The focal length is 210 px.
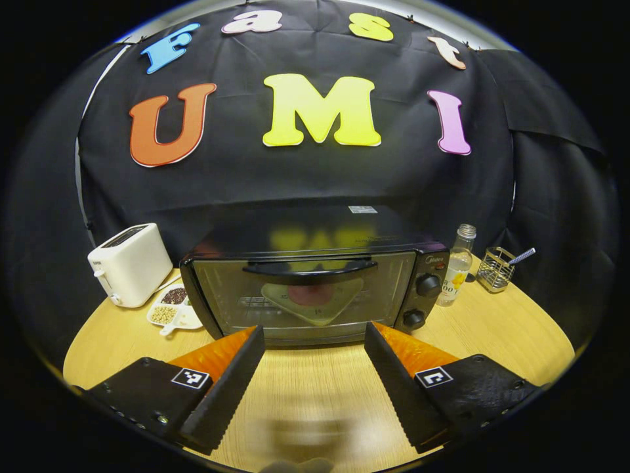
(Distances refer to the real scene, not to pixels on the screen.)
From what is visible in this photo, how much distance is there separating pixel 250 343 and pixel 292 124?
1.807 feet

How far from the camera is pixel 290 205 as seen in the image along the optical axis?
1.813ft

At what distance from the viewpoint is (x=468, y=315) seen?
310 mm

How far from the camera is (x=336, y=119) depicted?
1.601ft

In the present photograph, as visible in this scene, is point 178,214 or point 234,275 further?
point 178,214

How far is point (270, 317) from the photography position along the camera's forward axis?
0.254m

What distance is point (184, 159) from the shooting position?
0.457 meters

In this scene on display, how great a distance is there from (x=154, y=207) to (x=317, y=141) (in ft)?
1.693

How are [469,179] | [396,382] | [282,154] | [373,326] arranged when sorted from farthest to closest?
[469,179] > [282,154] > [373,326] > [396,382]

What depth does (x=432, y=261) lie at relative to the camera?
217mm

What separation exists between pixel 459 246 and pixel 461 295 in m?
0.156

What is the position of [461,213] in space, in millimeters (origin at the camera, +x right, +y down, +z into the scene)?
(543, -99, 636)

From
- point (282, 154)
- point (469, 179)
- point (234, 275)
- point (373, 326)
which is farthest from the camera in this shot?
point (469, 179)

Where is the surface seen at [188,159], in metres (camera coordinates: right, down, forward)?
(-0.346, -0.238, 0.460)

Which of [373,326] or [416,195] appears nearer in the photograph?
[373,326]

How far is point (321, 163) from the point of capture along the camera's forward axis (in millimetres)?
526

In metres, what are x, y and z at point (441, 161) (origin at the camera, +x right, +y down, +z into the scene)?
(0.414, -0.281, 0.559)

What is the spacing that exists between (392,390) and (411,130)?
68.7 centimetres

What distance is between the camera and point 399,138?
525 mm

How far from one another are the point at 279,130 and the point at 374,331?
542 mm

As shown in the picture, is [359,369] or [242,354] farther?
[359,369]

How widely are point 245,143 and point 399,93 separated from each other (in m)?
0.503

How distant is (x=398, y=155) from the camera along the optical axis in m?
0.542
